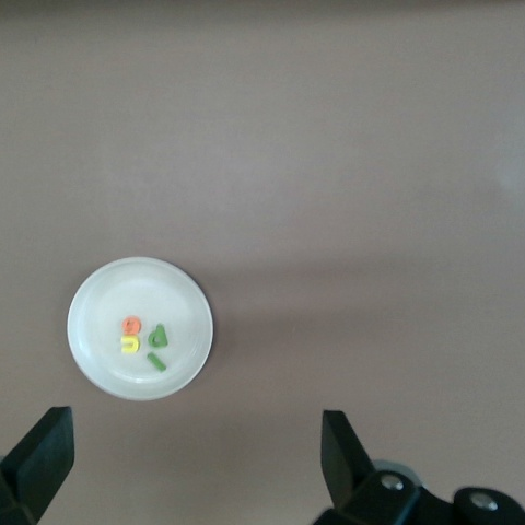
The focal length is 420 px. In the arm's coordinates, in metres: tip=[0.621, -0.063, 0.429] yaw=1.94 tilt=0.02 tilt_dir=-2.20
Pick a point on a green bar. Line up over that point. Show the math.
Green bar: pixel (152, 356)
Where the gripper would land: (222, 277)
Error right in the picture ≈ -0.099 m
Error up in the picture ≈ -0.110 m
Picture right, in the arm's axes = (cos(yaw), sin(yaw)) = (cos(1.94), sin(1.94)) = (-0.361, 0.933)
Picture up, in the arm's axes = (-sin(yaw), cos(yaw)) = (-0.933, -0.361)
Move = error right * picture right + error up * picture up = -0.099 * (-0.361, 0.933) + (-0.110) * (-0.933, -0.361) = (0.138, -0.053) m
Target = tip + move = (0.621, -0.063) + (0.138, -0.053) = (0.759, -0.116) m
Length of the move = sqrt(0.138^2 + (-0.053)^2) = 0.148 m
Lined up to begin with (within 0.02 m)? 0.148 >= 0.02, so no
